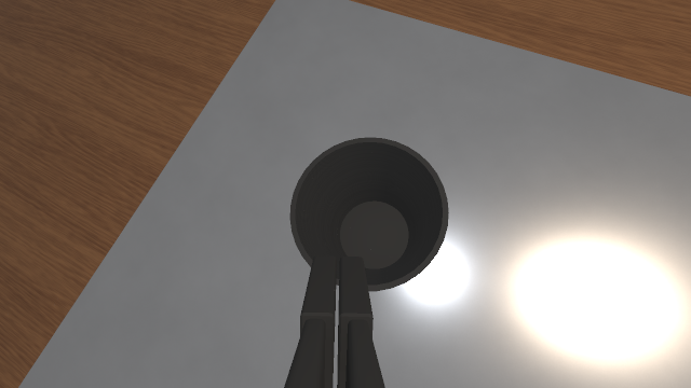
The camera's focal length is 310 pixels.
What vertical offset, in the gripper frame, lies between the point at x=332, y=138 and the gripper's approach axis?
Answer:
The point at x=332, y=138 is 4.4 centimeters up.
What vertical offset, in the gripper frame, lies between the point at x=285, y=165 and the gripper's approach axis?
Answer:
The point at x=285, y=165 is 2.0 centimeters up.
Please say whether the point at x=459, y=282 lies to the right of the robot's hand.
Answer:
Yes.
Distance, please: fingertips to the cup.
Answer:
About 15.2 centimeters.
